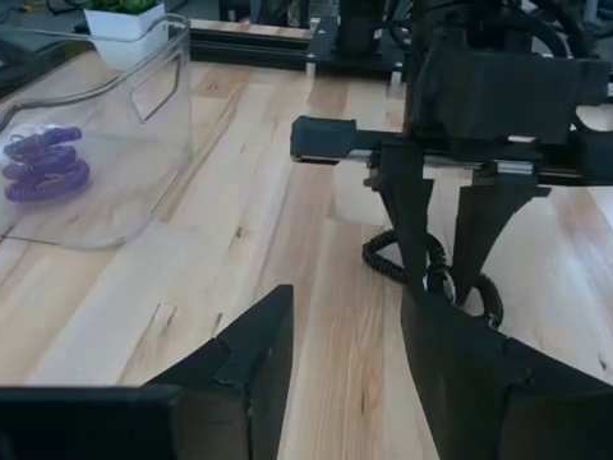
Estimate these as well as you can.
<question>To stack the black coil @ 439,274 on top of the purple spring keychain @ 42,176, which way across the picture must the black coil @ 439,274 be moved, left or right?
(A) right
(B) left</question>
<answer>B</answer>
<question>Does moving the black coil @ 439,274 a short way to the right in the image take it farther from the purple spring keychain @ 42,176?
(A) no
(B) yes</question>
<answer>B</answer>
<question>If fog creeps into the image from the top edge, which of the black coil @ 439,274 or the purple spring keychain @ 42,176 is swallowed first?
(A) the black coil
(B) the purple spring keychain</question>
<answer>B</answer>
